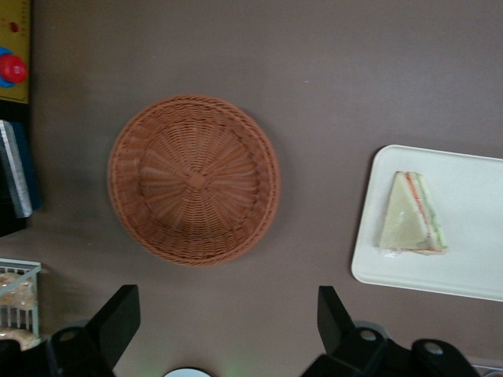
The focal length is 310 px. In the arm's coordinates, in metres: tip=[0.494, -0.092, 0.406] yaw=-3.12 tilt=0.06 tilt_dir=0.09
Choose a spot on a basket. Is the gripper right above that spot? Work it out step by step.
Basket: at (194, 172)
Where the gripper would land: (257, 185)
Gap right in the image ≈ -0.115 m
Gap up in the image ≈ 0.023 m
Image right, in the arm's axes = (cos(yaw), sin(yaw)) = (cos(-3.12), sin(-3.12)) = (-1.000, -0.022)
Image up, in the arm's axes = (-sin(yaw), cos(yaw)) = (0.022, -1.000)
Move = gap right * image right + gap up * image up = -0.115 * (-1.000, -0.022) + 0.023 * (0.022, -1.000) = (0.116, -0.020) m
Goal = tip + move = (0.494, -0.092) + (0.116, -0.020) = (0.610, -0.112) m
Length of the move = sqrt(0.116^2 + (-0.020)^2) = 0.118 m
Lined up (within 0.02 m)? 0.118 >= 0.02, so no
